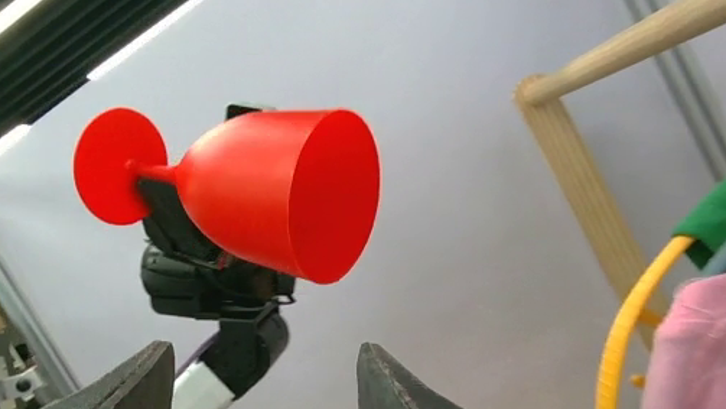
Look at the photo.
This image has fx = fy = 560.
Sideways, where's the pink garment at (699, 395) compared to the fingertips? right 19.5 centimetres
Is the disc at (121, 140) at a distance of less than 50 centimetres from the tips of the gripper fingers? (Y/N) Y
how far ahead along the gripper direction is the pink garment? ~4.4 centimetres
